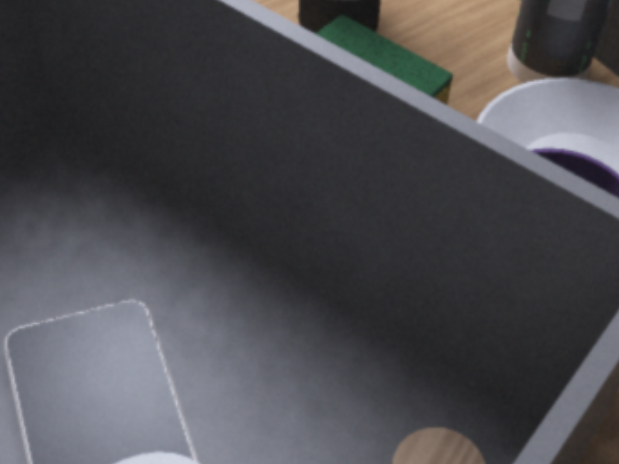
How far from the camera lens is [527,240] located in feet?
1.48

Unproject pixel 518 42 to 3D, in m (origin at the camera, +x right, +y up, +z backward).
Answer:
(0.148, 0.134, -0.706)

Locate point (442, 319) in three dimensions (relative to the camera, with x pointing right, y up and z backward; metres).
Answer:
(0.071, -0.047, -0.532)

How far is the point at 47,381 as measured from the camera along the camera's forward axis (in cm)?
53.2

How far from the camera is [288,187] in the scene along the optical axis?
0.55m

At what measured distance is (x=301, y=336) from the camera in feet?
1.86

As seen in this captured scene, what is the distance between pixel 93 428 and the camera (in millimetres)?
516

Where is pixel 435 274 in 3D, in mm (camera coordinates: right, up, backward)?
(64, -22, -512)

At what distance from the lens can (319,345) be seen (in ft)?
1.85

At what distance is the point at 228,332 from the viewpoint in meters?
0.57

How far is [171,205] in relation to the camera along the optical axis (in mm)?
625

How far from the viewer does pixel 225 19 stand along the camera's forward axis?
0.49 m
